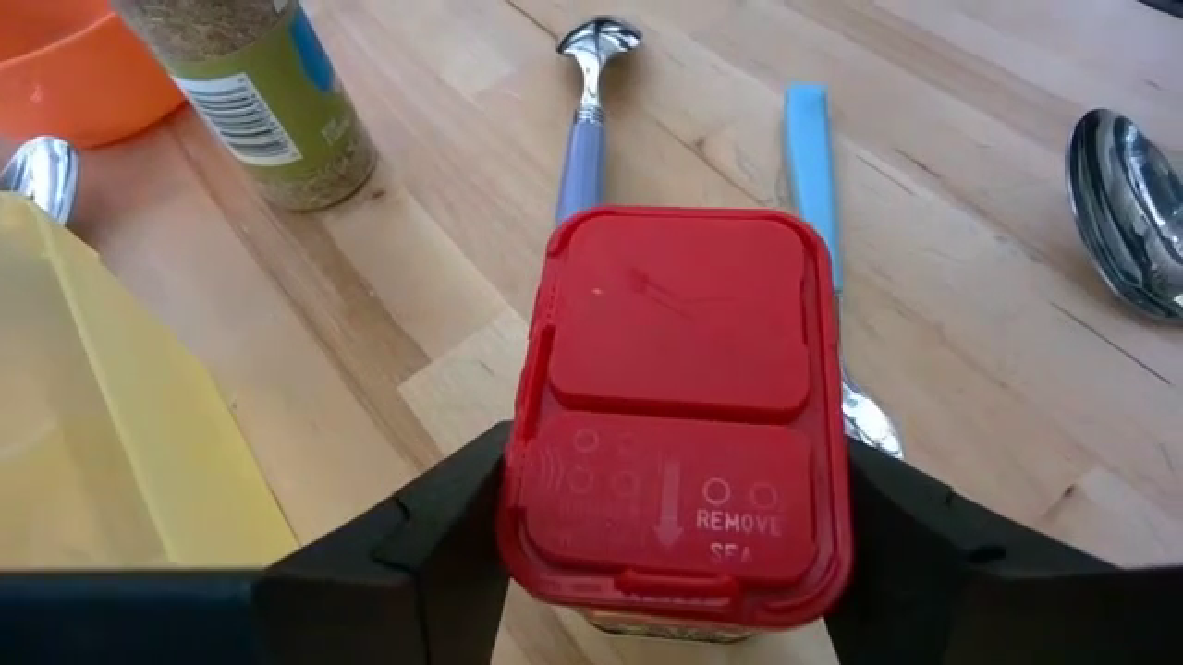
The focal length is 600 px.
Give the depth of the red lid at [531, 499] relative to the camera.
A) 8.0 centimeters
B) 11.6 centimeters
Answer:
A
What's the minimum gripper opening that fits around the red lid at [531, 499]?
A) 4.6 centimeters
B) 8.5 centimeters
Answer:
A
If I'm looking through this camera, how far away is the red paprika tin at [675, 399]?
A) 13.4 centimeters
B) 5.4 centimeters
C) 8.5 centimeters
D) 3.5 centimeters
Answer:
C
